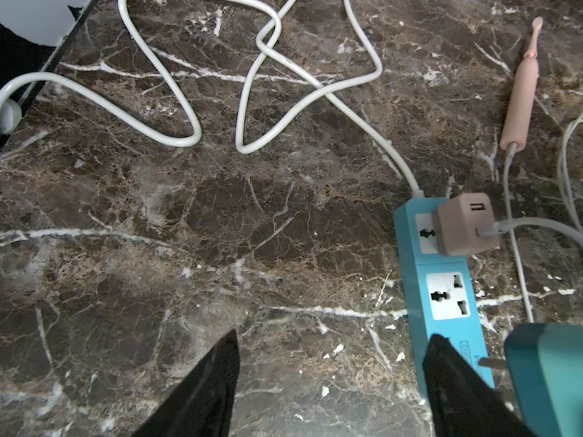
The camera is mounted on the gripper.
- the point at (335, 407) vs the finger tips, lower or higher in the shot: lower
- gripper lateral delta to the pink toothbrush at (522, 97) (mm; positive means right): 236
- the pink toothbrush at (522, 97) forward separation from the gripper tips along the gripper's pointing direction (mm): 283
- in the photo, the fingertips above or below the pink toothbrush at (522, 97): below
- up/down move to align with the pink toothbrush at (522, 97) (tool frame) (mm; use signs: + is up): 29
